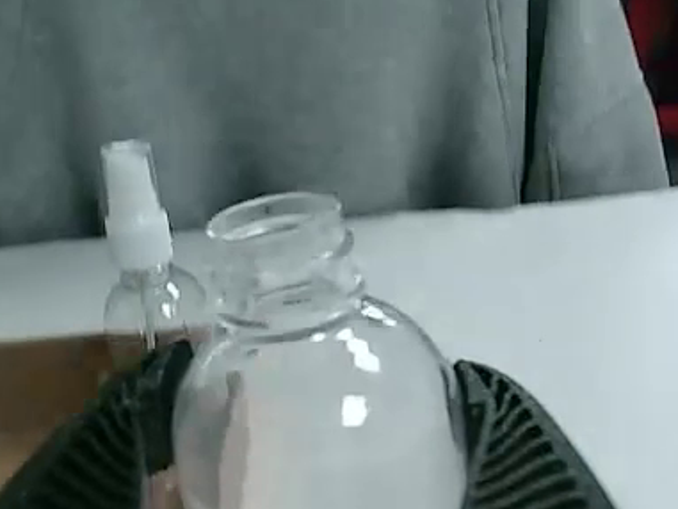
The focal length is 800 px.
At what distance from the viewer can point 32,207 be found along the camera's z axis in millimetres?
539

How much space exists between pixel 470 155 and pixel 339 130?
92 mm

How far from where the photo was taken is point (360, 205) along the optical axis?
53.4 cm

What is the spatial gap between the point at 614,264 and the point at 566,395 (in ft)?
0.465

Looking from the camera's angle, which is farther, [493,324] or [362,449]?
[493,324]

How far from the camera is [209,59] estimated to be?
0.480m

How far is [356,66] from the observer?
1.597 ft

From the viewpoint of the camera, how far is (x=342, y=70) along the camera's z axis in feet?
1.599

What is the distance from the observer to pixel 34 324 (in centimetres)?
51.2

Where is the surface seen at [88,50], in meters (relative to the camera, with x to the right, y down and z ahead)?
(-0.148, -0.120, 0.478)

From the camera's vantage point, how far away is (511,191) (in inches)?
22.02

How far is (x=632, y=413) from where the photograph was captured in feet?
1.359

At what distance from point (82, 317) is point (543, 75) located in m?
0.341

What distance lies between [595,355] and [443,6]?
22.0 centimetres

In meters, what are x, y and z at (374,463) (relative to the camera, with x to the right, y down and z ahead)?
(0.005, 0.031, 0.117)

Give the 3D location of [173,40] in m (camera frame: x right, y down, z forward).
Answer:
(-0.097, -0.125, 0.474)

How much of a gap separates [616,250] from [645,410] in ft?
0.523

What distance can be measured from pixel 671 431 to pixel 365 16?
282mm

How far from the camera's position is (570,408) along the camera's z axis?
0.419 metres

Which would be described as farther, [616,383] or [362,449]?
[616,383]

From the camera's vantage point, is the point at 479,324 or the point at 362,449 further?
the point at 479,324
